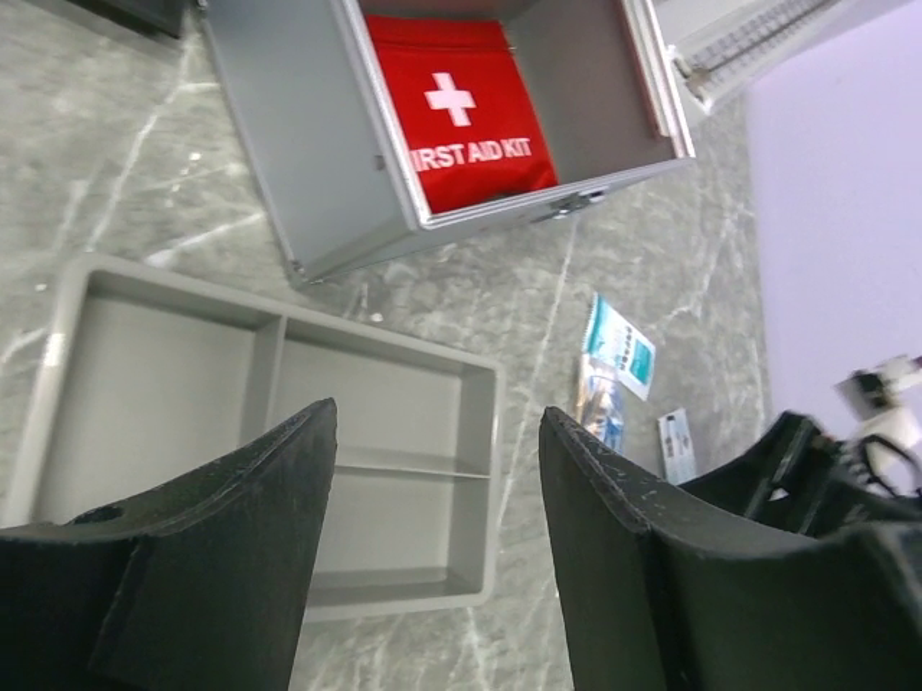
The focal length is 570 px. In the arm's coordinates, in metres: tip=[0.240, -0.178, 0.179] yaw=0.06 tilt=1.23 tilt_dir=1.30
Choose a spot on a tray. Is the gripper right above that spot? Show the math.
Tray: at (167, 367)
Where the gripper would land: (213, 438)
Offset right in the picture ≈ -0.024 m
Offset up in the picture ≈ 0.032 m
Picture right, in the arm's axes = (cos(yaw), sin(yaw)) = (cos(0.06), sin(0.06)) = (0.998, 0.060)
Picture up, in the arm's axes = (-sin(yaw), cos(yaw)) = (-0.060, 0.998)
Move = offset right * picture right + offset up * picture up = -0.024 * (0.998, 0.060) + 0.032 * (-0.060, 0.998) = (-0.026, 0.030) m
New position = tip + move = (0.240, -0.178) + (-0.026, 0.030) = (0.214, -0.148) m
Distance to move = sqrt((-0.026)^2 + 0.030^2) = 0.040 m
Lined up (within 0.02 m)? 0.040 >= 0.02, so no
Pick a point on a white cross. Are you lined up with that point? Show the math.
White cross: at (450, 100)
Where the gripper would land: (213, 438)
Offset right in the picture ≈ 0.106 m
Offset up in the picture ≈ 0.213 m
Picture right, in the arm's axes = (cos(yaw), sin(yaw)) = (cos(0.06), sin(0.06)) = (0.998, 0.060)
Picture up, in the arm's axes = (-sin(yaw), cos(yaw)) = (-0.060, 0.998)
Move = offset right * picture right + offset up * picture up = 0.106 * (0.998, 0.060) + 0.213 * (-0.060, 0.998) = (0.093, 0.219) m
New position = tip + move = (0.240, -0.178) + (0.093, 0.219) = (0.333, 0.041) m
Distance to move = sqrt(0.093^2 + 0.219^2) = 0.238 m
Lined up (within 0.02 m)? 0.238 >= 0.02, so no
